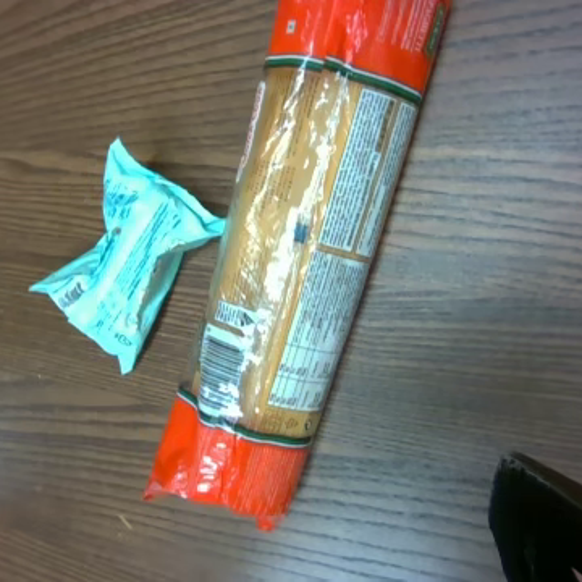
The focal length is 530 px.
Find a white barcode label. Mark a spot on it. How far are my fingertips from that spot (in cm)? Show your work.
Where the fingertips would meet: pixel (233, 480), depth ≈ 9.5 cm
White barcode label: pixel (227, 350), depth ≈ 26.4 cm
Ahead = object depth − fingertip depth = 26.4 − 9.5 = 16.9 cm
Right of the fingertips ≈ -0.4 cm
Down from the fingertips ≈ -0.4 cm
Distance = √(ahead² + right² + down²) = √(16.9² + (-0.4)² + (-0.4)²) = 16.9 cm
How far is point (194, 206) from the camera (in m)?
0.300
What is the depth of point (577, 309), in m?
0.243
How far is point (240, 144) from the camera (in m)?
0.311
